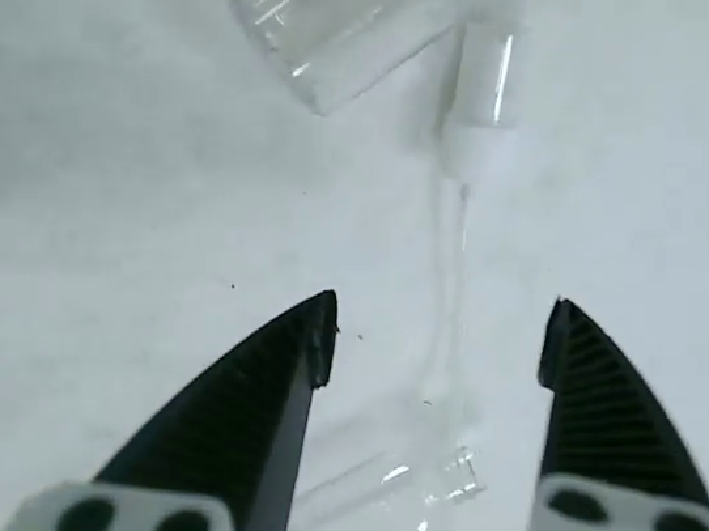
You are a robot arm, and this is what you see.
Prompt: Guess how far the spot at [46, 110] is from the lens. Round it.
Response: 19 centimeters

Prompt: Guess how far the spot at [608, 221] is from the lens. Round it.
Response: 20 centimeters

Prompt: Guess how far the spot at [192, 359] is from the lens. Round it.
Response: 22 centimeters

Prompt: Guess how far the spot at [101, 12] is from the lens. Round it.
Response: 17 centimeters

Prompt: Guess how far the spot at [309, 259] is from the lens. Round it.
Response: 21 centimeters

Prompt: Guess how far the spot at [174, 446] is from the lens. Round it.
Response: 9 centimeters

